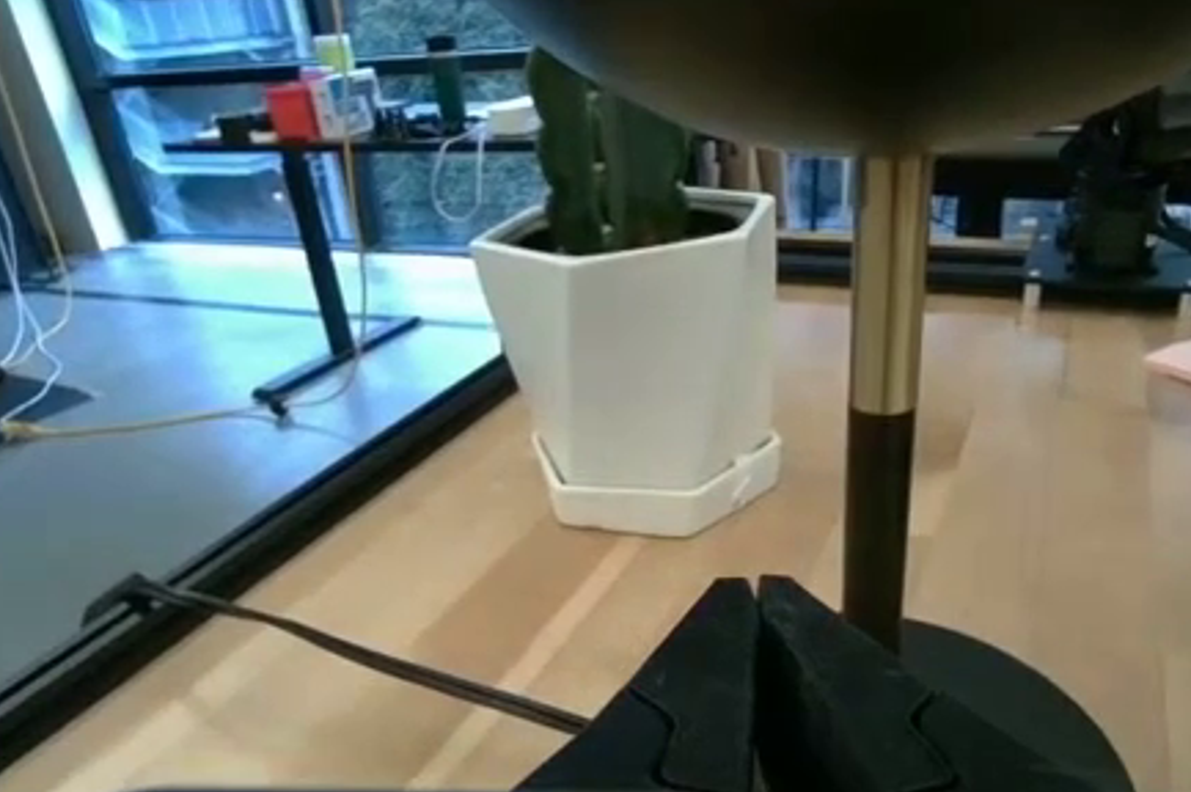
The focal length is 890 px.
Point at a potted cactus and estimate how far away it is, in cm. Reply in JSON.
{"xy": [628, 268], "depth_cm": 36.4}
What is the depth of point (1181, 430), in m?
0.500
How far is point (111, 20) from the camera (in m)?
3.845
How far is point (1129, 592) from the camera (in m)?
0.373
